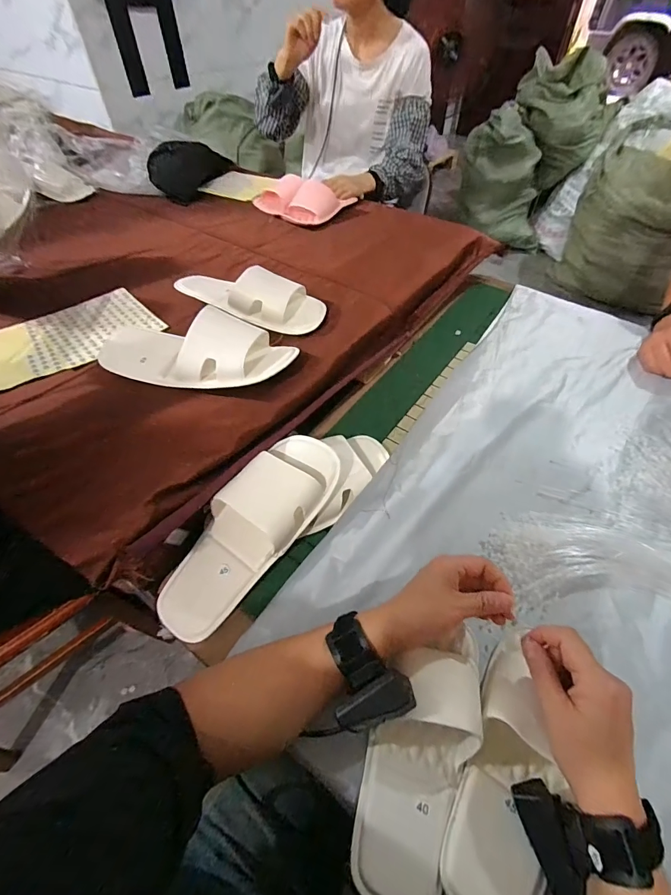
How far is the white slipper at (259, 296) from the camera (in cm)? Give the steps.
Edge pixels: (189, 276), (315, 331)
Physical span across the view: about 22.7 cm
Span in pixels = sqrt((315 - 189)^2 + (331 - 276)^2) = 137 px
Focal length: about 390 px
Depth = focal length * physical span / span in pixels = 390 * 22.7 / 137 = 64.6 cm
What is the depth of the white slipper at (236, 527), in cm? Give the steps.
Edge pixels: (323, 442), (162, 624)
Physical span across the view: about 28.8 cm
Span in pixels = sqrt((323 - 162)^2 + (624 - 442)^2) = 243 px
Depth = focal length * physical span / span in pixels = 390 * 28.8 / 243 = 46.2 cm
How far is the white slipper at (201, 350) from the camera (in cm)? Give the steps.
Edge pixels: (99, 351), (299, 351)
Physical span across the view: about 28.0 cm
Span in pixels = 299 - 99 = 200 px
Depth = focal length * physical span / span in pixels = 390 * 28.0 / 200 = 54.6 cm
